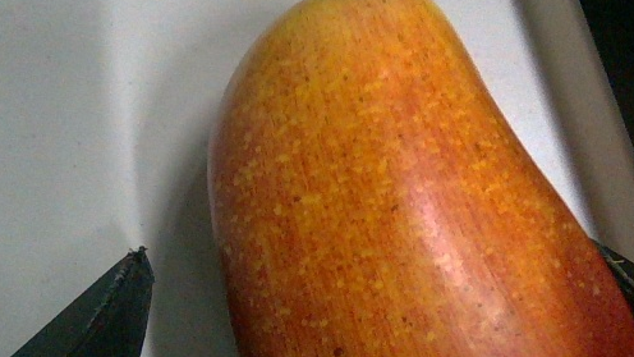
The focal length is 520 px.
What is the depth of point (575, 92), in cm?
12.4
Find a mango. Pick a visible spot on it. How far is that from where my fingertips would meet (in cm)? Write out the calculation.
Where the fingertips would meet: pixel (361, 270), depth: about 10.0 cm
Mango: pixel (404, 247), depth: about 6.3 cm
Ahead = object depth - fingertip depth = 6.3 - 10.0 = -3.7 cm
Right of the fingertips: about 0.2 cm
Down from the fingertips: about -1.1 cm
Distance = sqrt(ahead^2 + right^2 + down^2) = sqrt((-3.7)^2 + 0.2^2 + (-1.1)^2) = 3.9 cm
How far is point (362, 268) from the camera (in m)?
0.064
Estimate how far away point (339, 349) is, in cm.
6.3
